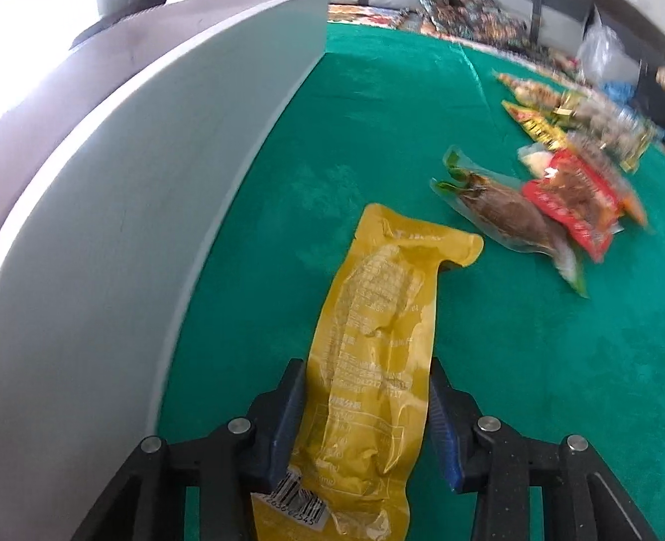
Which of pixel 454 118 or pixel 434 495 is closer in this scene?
pixel 434 495

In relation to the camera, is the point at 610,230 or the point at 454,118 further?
the point at 454,118

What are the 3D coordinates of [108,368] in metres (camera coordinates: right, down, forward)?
(-0.083, 0.034, 0.086)

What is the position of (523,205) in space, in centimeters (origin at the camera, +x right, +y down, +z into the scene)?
(11.0, -4.0, 15.1)

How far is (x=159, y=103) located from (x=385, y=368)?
132 mm

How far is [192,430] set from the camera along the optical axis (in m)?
0.11

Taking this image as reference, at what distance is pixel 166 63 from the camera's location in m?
0.09

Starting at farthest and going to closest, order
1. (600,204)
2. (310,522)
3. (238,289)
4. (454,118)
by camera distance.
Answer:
1. (454,118)
2. (600,204)
3. (238,289)
4. (310,522)

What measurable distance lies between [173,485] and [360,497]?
0.195ft

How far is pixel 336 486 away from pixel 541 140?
313mm

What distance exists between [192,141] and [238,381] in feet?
0.36

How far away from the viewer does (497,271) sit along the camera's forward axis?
0.506 ft

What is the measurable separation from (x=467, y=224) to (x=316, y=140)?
12.0 cm

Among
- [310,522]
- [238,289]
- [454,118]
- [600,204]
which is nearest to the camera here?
[310,522]

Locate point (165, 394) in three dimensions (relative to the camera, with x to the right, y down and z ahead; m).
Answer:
(-0.078, 0.055, 0.117)

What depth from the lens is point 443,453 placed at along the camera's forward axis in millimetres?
73

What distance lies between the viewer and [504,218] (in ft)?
0.50

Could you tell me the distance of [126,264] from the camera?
95 millimetres

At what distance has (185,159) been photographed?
0.12 meters

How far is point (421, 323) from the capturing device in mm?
112

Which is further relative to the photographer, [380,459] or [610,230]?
[610,230]

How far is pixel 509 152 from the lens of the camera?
0.720 ft
